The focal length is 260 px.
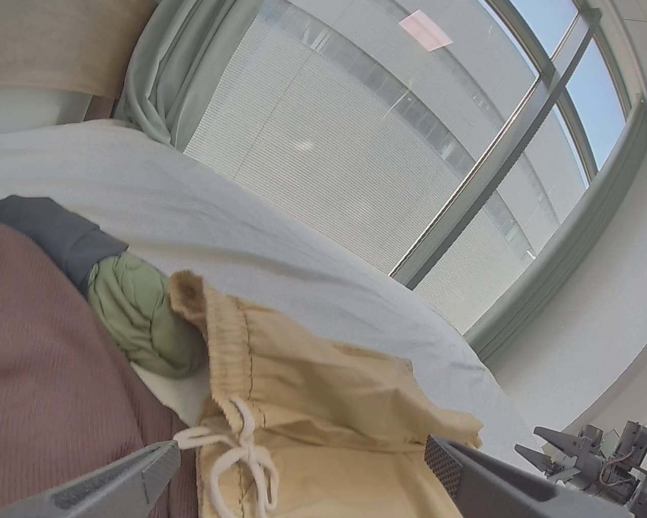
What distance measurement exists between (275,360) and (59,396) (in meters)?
0.139

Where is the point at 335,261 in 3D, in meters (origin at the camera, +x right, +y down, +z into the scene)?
(0.037, 0.007, 0.837)

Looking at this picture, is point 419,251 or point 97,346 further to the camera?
point 419,251

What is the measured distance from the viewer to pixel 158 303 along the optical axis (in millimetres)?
193

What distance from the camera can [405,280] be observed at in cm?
148.1

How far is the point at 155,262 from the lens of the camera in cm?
29.1

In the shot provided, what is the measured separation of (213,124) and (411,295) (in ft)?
3.937

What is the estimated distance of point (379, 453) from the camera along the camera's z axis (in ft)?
0.792

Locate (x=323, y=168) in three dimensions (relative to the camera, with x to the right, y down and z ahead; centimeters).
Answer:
(0.4, -42.4, 123.5)

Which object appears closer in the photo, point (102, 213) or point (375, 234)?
point (102, 213)

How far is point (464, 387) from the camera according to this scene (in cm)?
64.5

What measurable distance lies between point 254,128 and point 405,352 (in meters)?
1.051

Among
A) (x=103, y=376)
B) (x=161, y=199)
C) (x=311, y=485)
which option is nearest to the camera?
(x=103, y=376)

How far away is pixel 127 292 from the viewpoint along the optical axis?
0.181 meters

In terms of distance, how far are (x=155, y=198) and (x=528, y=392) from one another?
91.43 inches

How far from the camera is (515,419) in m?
0.752

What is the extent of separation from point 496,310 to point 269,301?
1796 mm

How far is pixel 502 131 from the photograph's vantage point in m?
1.342

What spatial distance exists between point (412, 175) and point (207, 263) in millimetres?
1254

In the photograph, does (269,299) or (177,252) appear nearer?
(177,252)

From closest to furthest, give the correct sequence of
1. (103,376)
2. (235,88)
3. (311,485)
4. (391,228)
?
1. (103,376)
2. (311,485)
3. (235,88)
4. (391,228)

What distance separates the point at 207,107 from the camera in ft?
3.288

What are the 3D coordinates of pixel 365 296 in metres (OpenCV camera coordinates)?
(0.119, 0.103, 0.736)
